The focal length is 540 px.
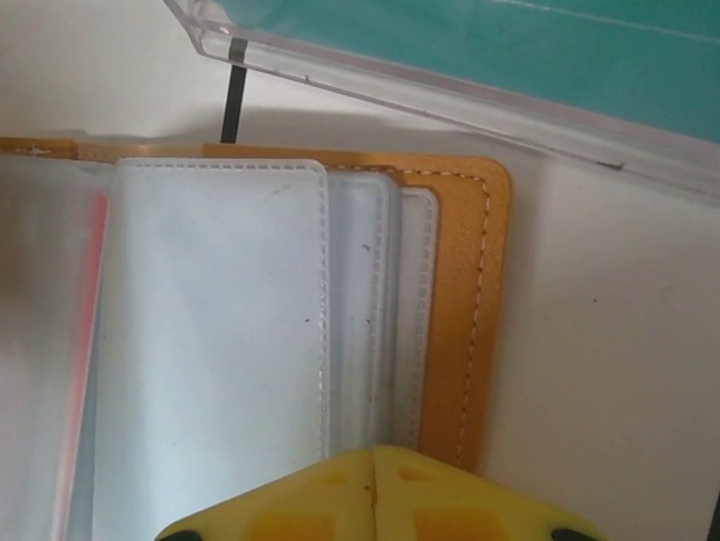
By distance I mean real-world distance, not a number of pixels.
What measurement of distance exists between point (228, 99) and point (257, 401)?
0.06 metres

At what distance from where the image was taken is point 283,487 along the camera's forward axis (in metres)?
0.07

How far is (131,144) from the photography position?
121 millimetres

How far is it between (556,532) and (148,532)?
3.13 inches

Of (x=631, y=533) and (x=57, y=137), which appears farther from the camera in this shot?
(x=57, y=137)

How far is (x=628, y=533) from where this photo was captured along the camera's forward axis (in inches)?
3.25

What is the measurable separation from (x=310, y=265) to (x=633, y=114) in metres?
0.05

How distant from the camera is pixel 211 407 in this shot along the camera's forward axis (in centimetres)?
9.6

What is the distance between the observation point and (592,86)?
7.3 centimetres

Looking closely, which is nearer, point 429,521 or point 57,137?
point 429,521

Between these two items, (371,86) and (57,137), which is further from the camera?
(57,137)

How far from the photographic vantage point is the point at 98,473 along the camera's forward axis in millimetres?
111

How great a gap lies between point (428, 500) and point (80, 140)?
11.3cm

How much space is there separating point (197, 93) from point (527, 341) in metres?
0.08

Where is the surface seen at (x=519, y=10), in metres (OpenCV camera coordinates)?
(0.020, -0.033, 0.067)

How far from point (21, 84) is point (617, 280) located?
0.14 m

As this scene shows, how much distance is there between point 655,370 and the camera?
0.265ft

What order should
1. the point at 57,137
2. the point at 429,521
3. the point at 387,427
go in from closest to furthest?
the point at 429,521 → the point at 387,427 → the point at 57,137

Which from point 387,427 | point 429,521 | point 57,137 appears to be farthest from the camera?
point 57,137

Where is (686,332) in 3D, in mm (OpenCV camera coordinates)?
(49, 9, 79)

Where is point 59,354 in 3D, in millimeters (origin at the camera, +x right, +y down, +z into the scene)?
(-67, 19, 119)

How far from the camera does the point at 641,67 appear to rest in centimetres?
6.6

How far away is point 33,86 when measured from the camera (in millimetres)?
134
